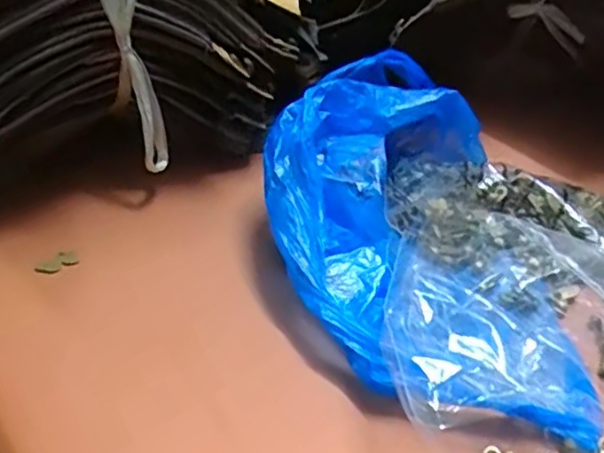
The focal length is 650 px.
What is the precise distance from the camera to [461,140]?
45.7 centimetres

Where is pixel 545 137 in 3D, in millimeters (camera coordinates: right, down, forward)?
(222, -81, 594)

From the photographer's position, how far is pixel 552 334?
1.170 feet

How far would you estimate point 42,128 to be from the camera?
0.396 metres

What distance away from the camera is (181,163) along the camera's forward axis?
0.439 m

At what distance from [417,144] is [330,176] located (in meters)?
0.119

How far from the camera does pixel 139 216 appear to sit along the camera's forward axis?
41.5 cm

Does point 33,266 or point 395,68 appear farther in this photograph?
point 395,68

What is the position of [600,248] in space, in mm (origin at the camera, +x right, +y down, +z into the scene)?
(175, 13, 385)

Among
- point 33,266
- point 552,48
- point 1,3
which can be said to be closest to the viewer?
point 1,3

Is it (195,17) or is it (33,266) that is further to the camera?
(195,17)

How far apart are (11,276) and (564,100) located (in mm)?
468

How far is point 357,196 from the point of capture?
367mm

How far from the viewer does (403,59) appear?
42.2 cm

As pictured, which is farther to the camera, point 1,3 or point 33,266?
point 33,266

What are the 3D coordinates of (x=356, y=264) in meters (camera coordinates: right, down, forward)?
(0.030, 0.021, 0.354)

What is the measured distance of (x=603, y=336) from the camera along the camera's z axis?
0.354 m

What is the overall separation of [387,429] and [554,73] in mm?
387

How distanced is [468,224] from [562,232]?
0.181 feet

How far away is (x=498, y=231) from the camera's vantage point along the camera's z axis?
0.406 metres

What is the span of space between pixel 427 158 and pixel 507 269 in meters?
0.107

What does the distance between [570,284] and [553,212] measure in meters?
0.047

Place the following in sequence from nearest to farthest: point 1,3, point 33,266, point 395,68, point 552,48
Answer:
point 1,3 → point 33,266 → point 395,68 → point 552,48
